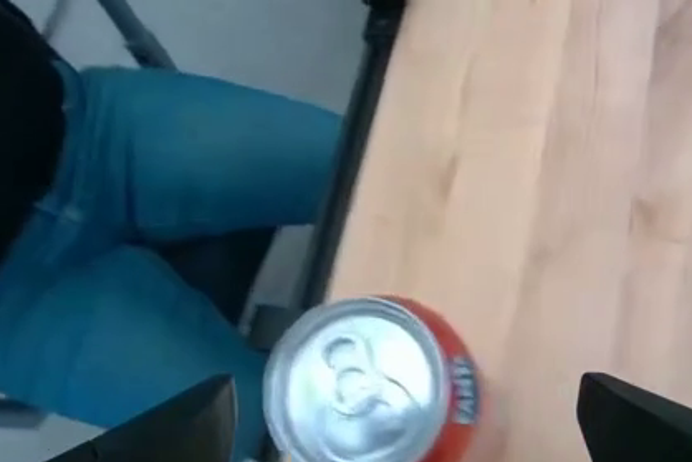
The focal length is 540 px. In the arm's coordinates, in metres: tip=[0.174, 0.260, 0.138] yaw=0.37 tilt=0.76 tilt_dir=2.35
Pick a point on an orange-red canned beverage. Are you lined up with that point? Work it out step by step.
Orange-red canned beverage: pixel (376, 404)
Going straight down, the gripper lands at: (450, 411)
Error right in the picture ≈ -0.020 m
Error up in the picture ≈ 0.003 m
Picture right, in the arm's axes = (cos(yaw), sin(yaw)) = (cos(0.37), sin(0.37)) = (0.932, 0.362)
Picture up, in the arm's axes = (-sin(yaw), cos(yaw)) = (-0.362, 0.932)
Move = error right × picture right + error up × picture up = -0.020 × (0.932, 0.362) + 0.003 × (-0.362, 0.932) = (-0.020, -0.004) m
Target = tip + move = (0.174, 0.260) + (-0.020, -0.004) = (0.154, 0.256) m
Distance to move = √((-0.020)² + (-0.004)²) = 0.02040 m
Lined up (within 0.02 m)? 0.02040 ≥ 0.02, so no
